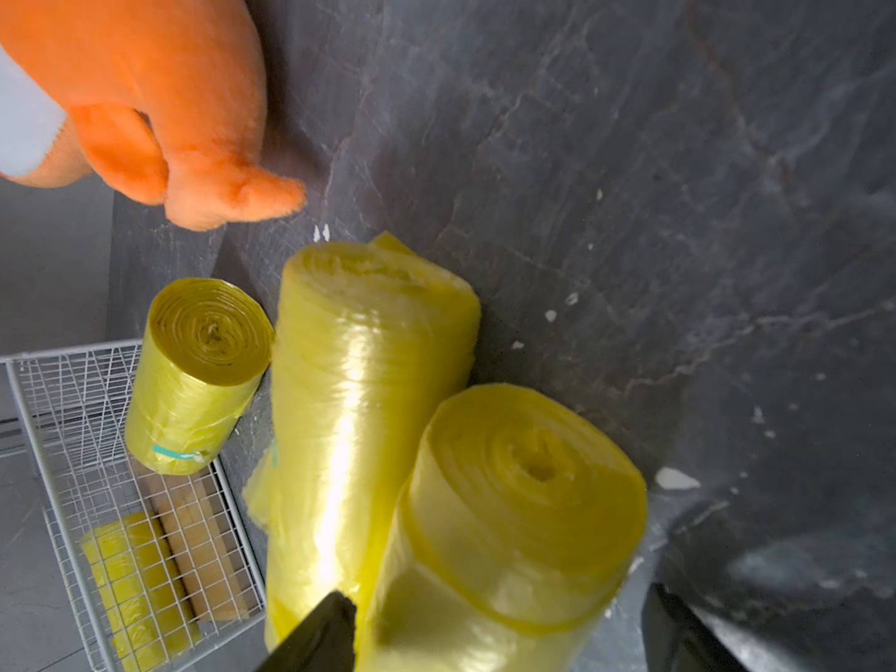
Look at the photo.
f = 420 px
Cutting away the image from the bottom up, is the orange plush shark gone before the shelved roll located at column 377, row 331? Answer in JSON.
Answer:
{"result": "no"}
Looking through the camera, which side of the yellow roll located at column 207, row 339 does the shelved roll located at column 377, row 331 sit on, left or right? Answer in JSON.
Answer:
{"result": "right"}
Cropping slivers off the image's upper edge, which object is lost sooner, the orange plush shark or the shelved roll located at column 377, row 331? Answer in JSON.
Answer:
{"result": "the orange plush shark"}
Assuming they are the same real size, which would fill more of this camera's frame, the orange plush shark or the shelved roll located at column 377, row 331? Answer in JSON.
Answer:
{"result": "the shelved roll"}
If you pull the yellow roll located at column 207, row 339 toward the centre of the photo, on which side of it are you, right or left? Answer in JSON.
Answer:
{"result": "right"}
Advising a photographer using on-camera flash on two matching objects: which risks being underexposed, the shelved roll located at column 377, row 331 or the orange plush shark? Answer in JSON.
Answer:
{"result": "the orange plush shark"}
